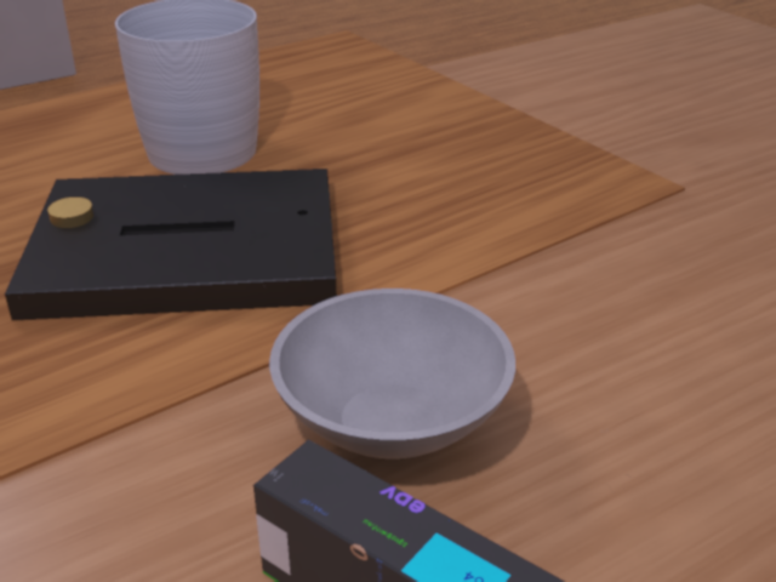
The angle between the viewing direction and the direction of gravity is 56°.
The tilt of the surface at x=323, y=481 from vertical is 90°.
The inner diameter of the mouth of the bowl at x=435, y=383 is 95 millimetres.
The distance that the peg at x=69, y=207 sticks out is 7 millimetres.
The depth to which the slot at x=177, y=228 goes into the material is 4 millimetres.
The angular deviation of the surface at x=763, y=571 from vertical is 90°.
